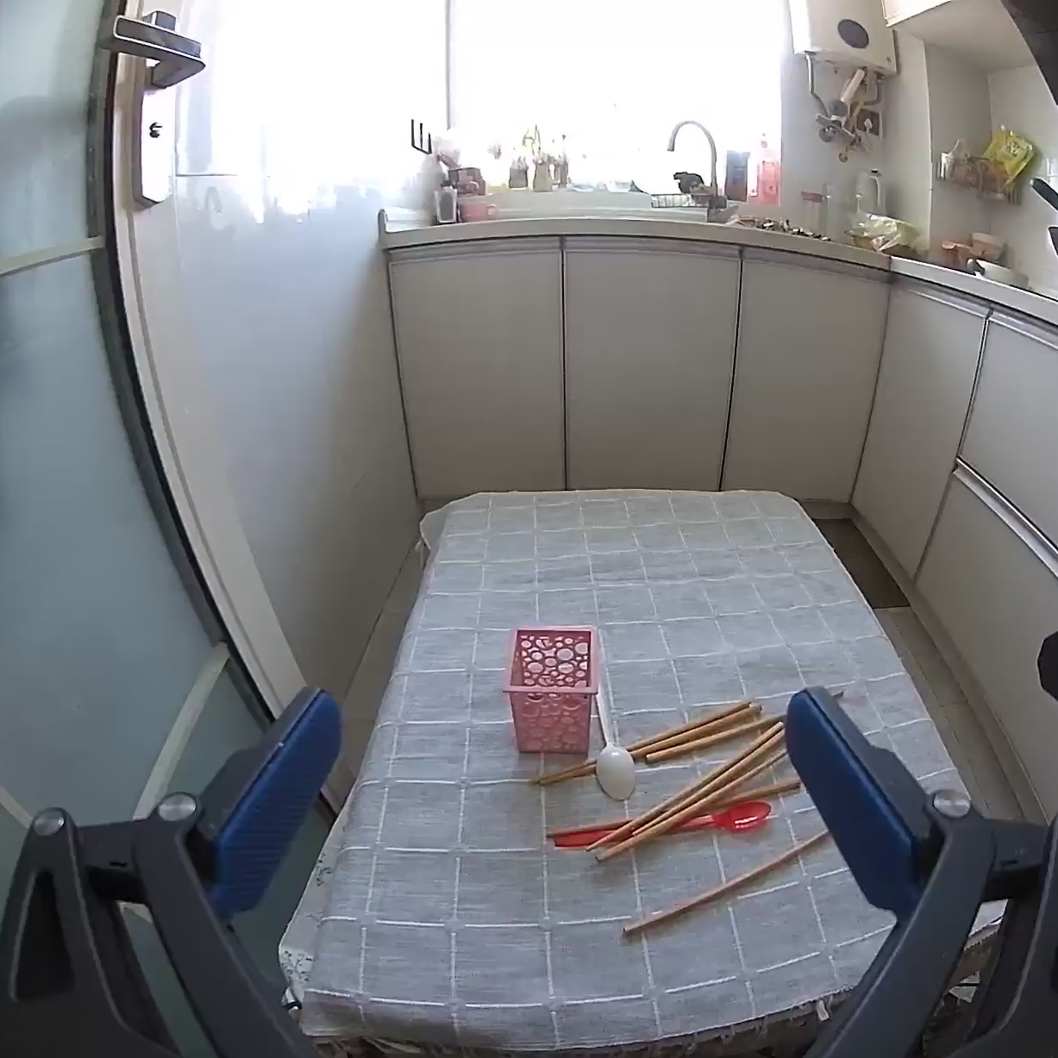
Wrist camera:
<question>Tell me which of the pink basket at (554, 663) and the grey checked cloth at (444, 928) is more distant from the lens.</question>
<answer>The pink basket is further.</answer>
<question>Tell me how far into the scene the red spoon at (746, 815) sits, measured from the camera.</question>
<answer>It's roughly 39.8 cm from the lens.</answer>
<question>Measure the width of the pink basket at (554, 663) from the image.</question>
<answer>I'd say 7.3 cm.</answer>
